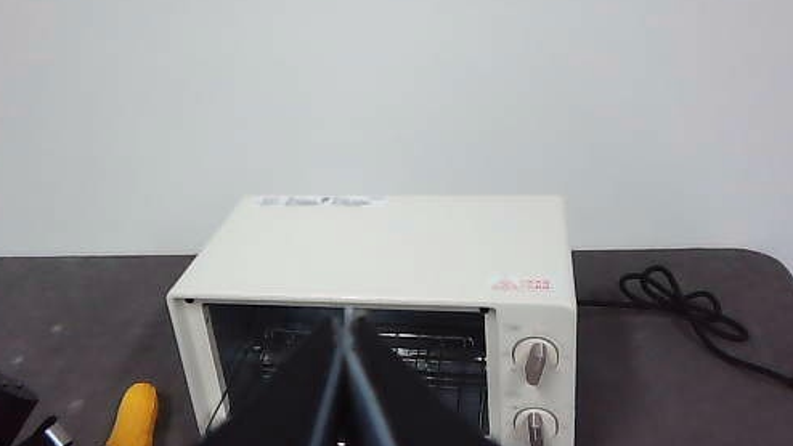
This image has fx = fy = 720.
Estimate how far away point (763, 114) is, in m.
0.932
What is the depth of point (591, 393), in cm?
77.3
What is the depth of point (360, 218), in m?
0.746
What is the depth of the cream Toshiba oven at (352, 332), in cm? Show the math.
True size: about 35.3 cm
Edge pixels: (175, 332), (575, 332)
Size in pixels = 575 - 175 = 400 px
Depth = focal length * true size / size in pixels = 720 * 35.3 / 400 = 63.5 cm
